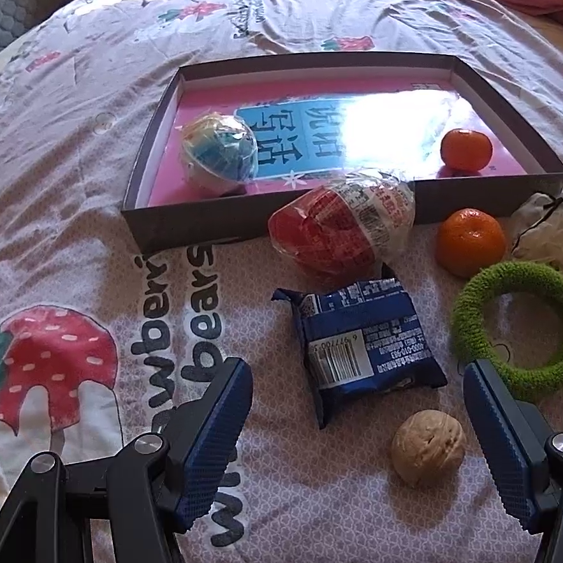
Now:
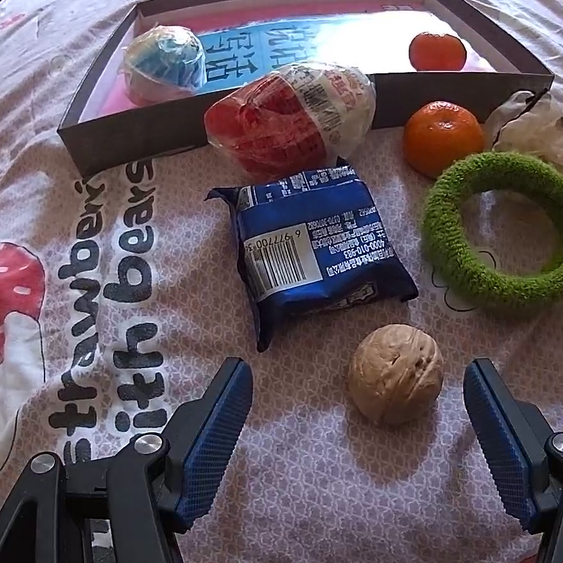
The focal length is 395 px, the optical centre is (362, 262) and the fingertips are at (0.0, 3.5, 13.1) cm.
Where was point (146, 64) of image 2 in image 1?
[206, 157]
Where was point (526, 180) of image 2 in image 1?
[540, 287]
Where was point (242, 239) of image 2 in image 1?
[308, 340]
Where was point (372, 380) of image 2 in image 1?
[412, 454]
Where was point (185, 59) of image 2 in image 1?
[243, 154]
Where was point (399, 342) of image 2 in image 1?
[434, 426]
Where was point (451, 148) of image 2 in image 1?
[477, 253]
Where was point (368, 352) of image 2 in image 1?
[409, 433]
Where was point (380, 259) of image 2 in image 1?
[420, 359]
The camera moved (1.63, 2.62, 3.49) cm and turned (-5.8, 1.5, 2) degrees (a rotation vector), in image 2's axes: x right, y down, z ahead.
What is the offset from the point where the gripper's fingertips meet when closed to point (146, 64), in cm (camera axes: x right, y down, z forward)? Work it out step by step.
Match in image 1: (206, 157)
Lens distortion: too large to triangulate
Depth: about 16.8 cm
Right of the camera: about -11.5 cm
Down from the camera: about -10.5 cm
Offset = (right, down, depth) - fingertips = (-11.5, -10.5, 16.8) - (0.0, 3.5, 13.1) = (-11.5, -14.0, 3.7) cm
Between the fingers? no
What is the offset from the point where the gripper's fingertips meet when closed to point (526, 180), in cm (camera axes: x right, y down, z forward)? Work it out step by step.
Match in image 1: (540, 287)
Lens distortion: too large to triangulate
Depth: about 16.1 cm
Right of the camera: about 7.3 cm
Down from the camera: about -3.6 cm
Offset = (right, down, depth) - fingertips = (7.3, -3.6, 16.1) - (0.0, 3.5, 13.1) = (7.3, -7.1, 3.0) cm
Between the fingers? no
